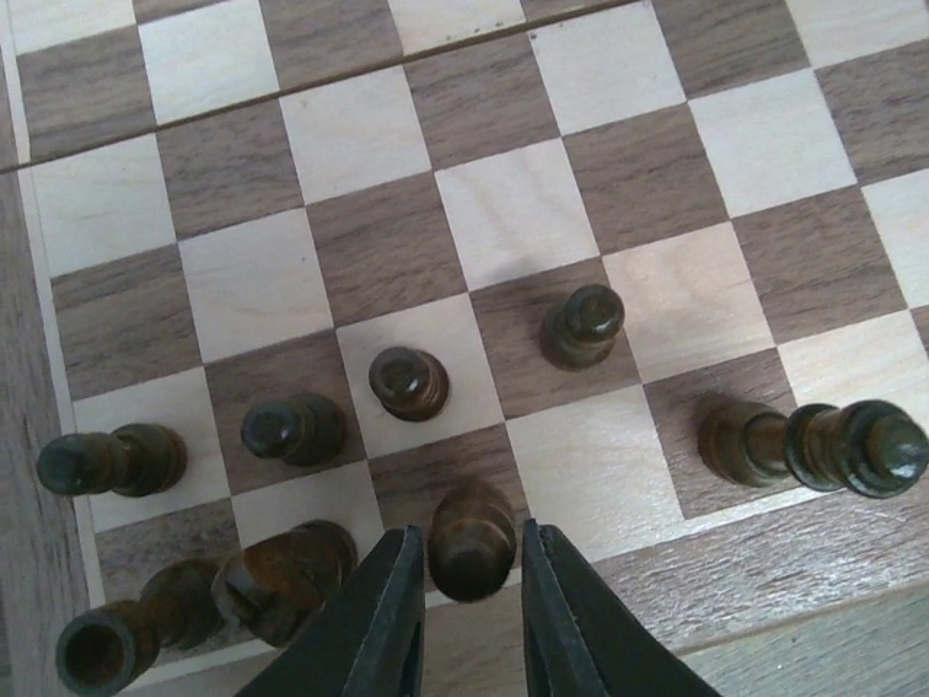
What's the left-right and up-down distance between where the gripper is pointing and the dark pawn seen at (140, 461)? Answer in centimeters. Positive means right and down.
[-6.5, -0.6]
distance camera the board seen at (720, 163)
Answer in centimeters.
12.9
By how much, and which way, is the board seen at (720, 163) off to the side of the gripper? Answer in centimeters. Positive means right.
5.7
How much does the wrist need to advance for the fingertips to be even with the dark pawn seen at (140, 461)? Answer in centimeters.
2.0
